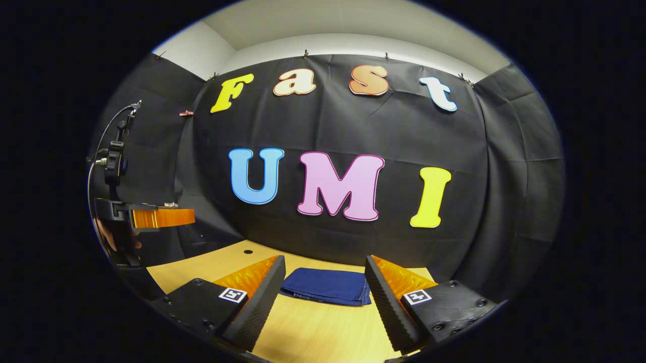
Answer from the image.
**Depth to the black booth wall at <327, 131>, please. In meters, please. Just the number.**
0.696

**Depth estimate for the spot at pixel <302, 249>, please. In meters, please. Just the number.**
0.816

